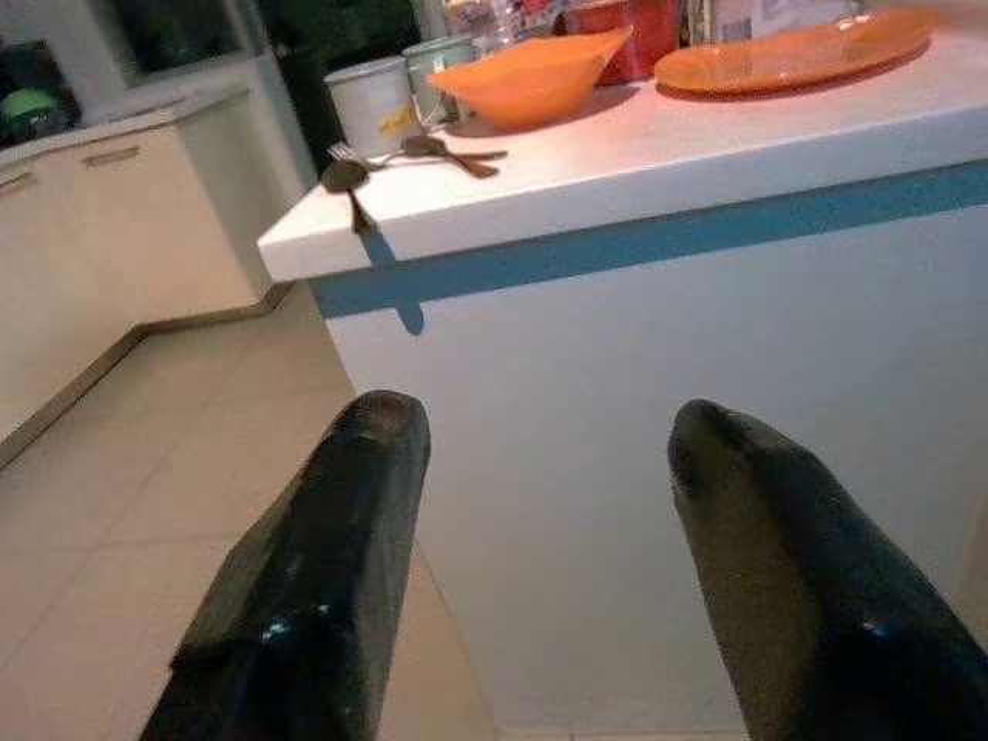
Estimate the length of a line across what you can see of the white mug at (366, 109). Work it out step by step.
True span: about 7.1 cm
Opposite edges: (339, 117), (409, 98)
Span in the image = sqrt((409 - 339)^2 + (117 - 98)^2) = 73 px
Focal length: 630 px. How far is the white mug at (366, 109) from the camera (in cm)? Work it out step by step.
Depth = focal length * true span / span in the image = 630 * 7.1 / 73 = 61.3 cm
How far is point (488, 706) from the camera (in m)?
0.846
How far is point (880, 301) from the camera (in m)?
0.452
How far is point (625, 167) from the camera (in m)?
0.409
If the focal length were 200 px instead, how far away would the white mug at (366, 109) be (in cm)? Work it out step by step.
Depth = focal length * true span / span in the image = 200 * 7.1 / 73 = 19.5 cm
